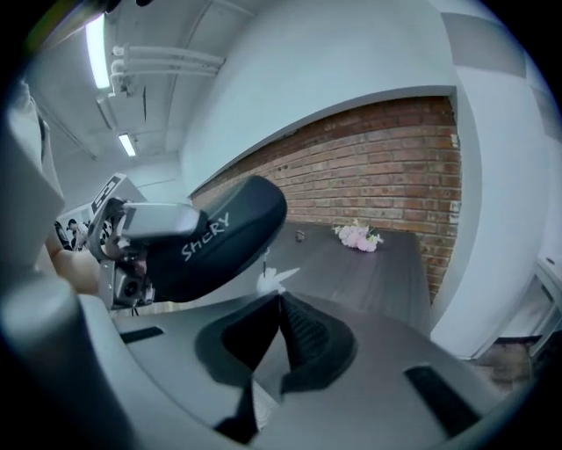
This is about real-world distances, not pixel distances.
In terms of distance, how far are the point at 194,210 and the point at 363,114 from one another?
869 millimetres

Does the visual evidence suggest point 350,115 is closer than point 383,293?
No

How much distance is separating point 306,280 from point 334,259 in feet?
0.489

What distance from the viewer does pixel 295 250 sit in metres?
0.584

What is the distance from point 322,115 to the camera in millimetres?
594

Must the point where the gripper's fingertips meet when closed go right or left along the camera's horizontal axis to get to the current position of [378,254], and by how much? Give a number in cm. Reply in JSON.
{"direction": "right", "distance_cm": 36.4}

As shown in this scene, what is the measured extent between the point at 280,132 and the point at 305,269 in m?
0.865

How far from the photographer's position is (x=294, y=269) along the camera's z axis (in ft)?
1.471

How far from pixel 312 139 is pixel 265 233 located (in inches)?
34.60

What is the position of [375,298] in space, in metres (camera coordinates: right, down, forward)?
(0.225, 0.178, 0.259)

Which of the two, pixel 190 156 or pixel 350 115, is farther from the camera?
pixel 190 156

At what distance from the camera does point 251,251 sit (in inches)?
4.83

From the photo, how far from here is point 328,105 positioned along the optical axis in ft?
1.669

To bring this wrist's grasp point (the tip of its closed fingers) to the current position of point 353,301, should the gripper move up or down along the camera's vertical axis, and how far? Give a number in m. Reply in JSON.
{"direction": "down", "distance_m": 0.130}

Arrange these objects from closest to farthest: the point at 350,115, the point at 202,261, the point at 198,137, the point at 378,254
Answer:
the point at 202,261 → the point at 378,254 → the point at 350,115 → the point at 198,137

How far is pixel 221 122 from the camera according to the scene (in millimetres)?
1199

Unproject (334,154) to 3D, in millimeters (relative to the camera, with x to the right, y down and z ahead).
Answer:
(305, -423, 703)

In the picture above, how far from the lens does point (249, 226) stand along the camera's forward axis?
118 mm

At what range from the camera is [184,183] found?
3421 mm

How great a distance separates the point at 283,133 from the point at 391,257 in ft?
3.097

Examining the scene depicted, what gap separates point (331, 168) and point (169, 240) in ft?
2.762

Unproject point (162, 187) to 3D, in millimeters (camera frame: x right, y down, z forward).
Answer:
(-3853, -1200, 3264)

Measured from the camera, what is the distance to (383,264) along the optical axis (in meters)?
0.370

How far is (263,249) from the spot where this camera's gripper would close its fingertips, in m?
0.041

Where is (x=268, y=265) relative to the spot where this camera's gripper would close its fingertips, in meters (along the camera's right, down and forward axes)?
(-0.050, 0.105, 0.392)

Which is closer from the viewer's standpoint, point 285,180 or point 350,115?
point 350,115

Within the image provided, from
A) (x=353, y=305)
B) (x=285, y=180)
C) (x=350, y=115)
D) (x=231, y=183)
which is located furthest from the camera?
(x=231, y=183)
